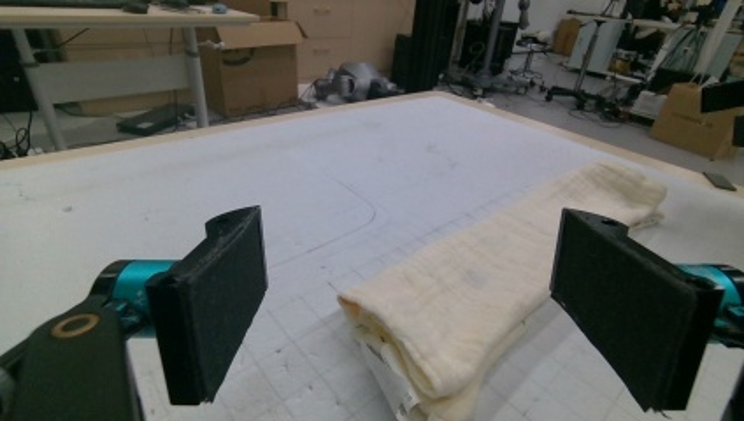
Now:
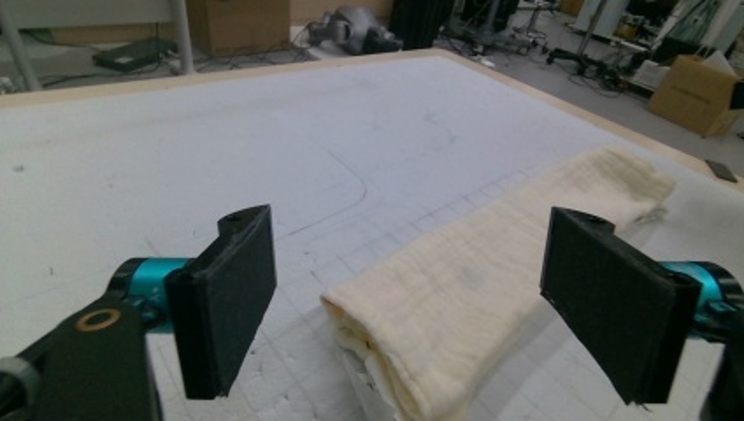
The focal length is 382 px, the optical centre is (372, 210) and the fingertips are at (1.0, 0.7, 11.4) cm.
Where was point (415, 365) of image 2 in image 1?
[425, 348]
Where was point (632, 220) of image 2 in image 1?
[628, 224]
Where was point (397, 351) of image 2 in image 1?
[409, 336]
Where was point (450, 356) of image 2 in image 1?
[459, 345]
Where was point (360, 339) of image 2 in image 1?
[375, 334]
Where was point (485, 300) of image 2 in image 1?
[489, 296]
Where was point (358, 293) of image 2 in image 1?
[372, 291]
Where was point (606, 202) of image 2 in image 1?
[602, 210]
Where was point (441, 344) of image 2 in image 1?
[450, 335]
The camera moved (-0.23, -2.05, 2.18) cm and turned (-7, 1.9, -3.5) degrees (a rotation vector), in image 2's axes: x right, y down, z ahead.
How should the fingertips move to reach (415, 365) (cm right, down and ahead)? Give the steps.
Same point in image 1: (425, 348)
Lens distortion: small
With the camera's turn undone = (425, 348) rotated by (7, -1.9, 3.5) degrees = (404, 299)
Shift in y = 299 − 365 = -66 px
Pixels from centre = 299 − 210 = 89 px
Depth = (focal length × move down − pixels from centre × move ahead) ÷ shift = (382 × (-2.05) − 89 × 2.18) ÷ (-66) = (-783.1 − 194.02) ÷ (-66) = -977.12 ÷ (-66) = 14.8 cm
Right of the camera = (x − centre x) × depth ÷ focal length = (415 − 372) × 14.8 ÷ 382 = 1.7 cm
Down from the camera = (y − centre y) × depth ÷ focal length = (365 − 210) × 14.8 ÷ 382 = 6.0 cm
Offset = (right, down, depth) − fingertips = (1.7, 6.0, 14.8) − (1.0, 0.7, 11.4) = (0.7, 5.3, 3.4) cm
Is that point where the fingertips would close? no
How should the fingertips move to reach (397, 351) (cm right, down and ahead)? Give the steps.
Same point in image 1: (409, 336)
Lens distortion: small
With the camera's turn undone = (409, 336) rotated by (7, -1.9, 3.5) degrees = (389, 287)
Shift in y = 287 − 351 = -64 px
Pixels from centre = 287 − 210 = 77 px
Depth = (focal length × move down − pixels from centre × move ahead) ÷ shift = (382 × (-2.05) − 77 × 2.18) ÷ (-64) = (-783.1 − 167.86) ÷ (-64) = -950.96 ÷ (-64) = 14.9 cm
Right of the camera = (x − centre x) × depth ÷ focal length = (397 − 372) × 14.9 ÷ 382 = 1.0 cm
Down from the camera = (y − centre y) × depth ÷ focal length = (351 − 210) × 14.9 ÷ 382 = 5.5 cm
Offset = (right, down, depth) − fingertips = (1.0, 5.5, 14.9) − (1.0, 0.7, 11.4) = (0.0, 4.8, 3.5) cm
Is that point where the fingertips would close? no
